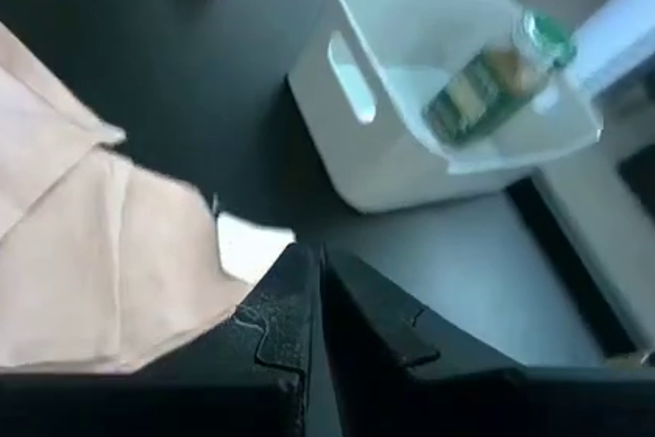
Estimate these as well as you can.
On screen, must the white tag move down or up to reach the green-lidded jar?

Up

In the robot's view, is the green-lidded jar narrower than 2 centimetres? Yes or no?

No

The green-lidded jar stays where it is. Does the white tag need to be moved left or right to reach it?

Right

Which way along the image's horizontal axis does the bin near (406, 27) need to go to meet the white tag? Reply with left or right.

Left

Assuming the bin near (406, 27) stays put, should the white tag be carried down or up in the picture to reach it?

Up

